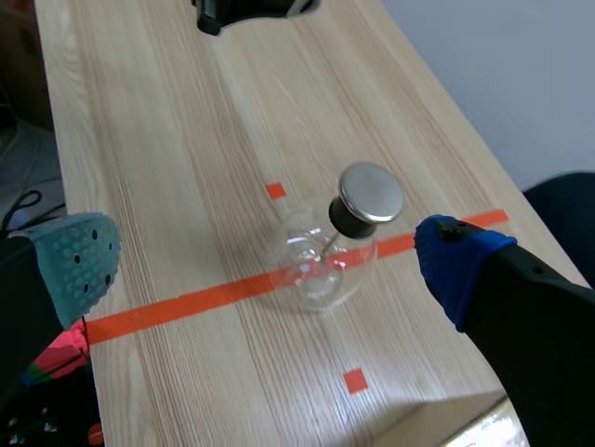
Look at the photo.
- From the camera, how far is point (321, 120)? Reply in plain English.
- From where the picture was taken, point (321, 120) is about 50.7 cm away.
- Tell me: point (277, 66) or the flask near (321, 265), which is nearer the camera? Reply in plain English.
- Checking point (277, 66) against the flask near (321, 265), the one with less depth is the flask near (321, 265).
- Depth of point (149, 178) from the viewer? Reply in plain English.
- Looking through the camera, point (149, 178) is about 38.4 cm away.
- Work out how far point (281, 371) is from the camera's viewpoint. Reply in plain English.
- Looking through the camera, point (281, 371) is about 32.3 cm away.
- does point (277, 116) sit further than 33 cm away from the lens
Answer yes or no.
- yes
